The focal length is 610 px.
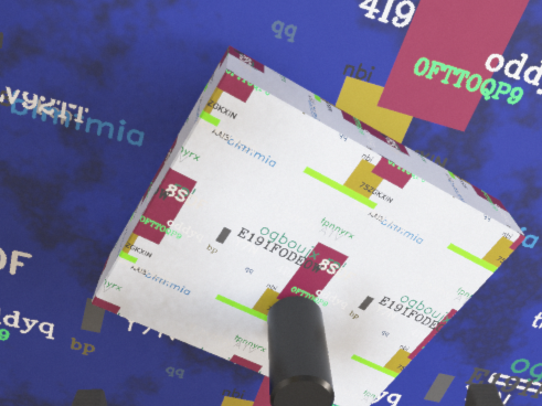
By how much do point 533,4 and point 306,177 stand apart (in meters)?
0.107

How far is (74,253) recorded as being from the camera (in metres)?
0.278

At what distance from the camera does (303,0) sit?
224 mm

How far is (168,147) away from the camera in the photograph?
0.253m

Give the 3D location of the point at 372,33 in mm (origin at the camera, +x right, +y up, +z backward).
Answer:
(39, 64, -231)

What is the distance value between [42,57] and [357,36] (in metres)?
0.120

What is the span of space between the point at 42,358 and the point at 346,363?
15.2 centimetres

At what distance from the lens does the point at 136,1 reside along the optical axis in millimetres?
223

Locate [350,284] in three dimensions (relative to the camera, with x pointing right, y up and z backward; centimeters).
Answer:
(3.3, -3.3, -25.2)

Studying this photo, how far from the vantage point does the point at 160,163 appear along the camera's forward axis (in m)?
0.256

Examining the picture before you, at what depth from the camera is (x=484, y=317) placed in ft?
0.996

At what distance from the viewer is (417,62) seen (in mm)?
237

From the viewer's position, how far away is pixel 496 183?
265mm
